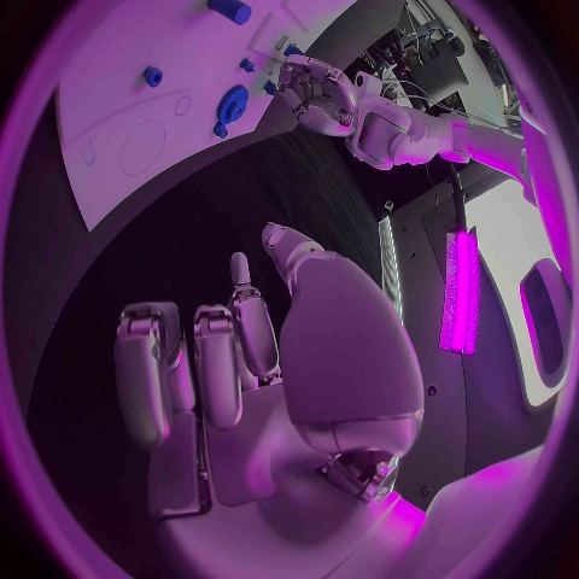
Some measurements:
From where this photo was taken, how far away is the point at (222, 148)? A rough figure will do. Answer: Maybe 30 centimeters.
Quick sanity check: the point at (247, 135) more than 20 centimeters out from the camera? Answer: yes
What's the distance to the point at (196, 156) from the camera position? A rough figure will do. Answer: It's about 24 centimeters away.
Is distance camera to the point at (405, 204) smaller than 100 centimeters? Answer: no
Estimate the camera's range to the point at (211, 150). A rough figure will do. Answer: Depth: 27 centimeters.
